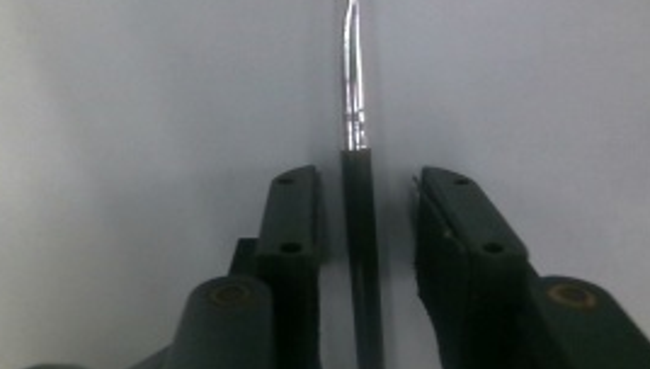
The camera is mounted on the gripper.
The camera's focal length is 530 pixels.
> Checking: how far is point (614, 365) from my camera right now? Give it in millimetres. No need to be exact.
55 mm
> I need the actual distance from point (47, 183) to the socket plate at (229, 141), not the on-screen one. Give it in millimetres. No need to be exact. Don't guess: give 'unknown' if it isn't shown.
unknown
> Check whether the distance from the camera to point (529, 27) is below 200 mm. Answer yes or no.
Yes
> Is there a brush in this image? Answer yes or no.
Yes
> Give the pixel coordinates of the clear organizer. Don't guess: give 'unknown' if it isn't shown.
unknown
